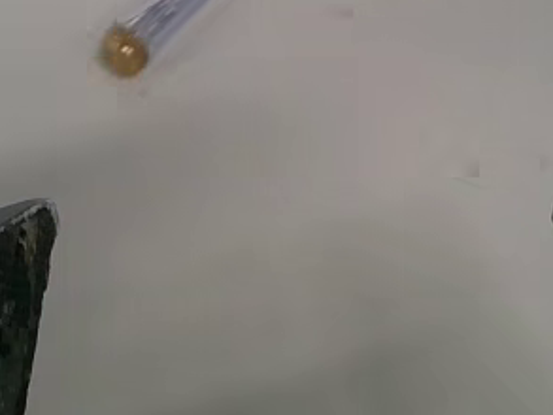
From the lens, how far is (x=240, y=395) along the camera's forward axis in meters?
0.129

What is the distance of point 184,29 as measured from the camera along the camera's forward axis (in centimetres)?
20.4

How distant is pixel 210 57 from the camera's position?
0.199 meters

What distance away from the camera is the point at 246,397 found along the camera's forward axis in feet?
0.425

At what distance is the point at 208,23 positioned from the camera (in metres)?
0.206
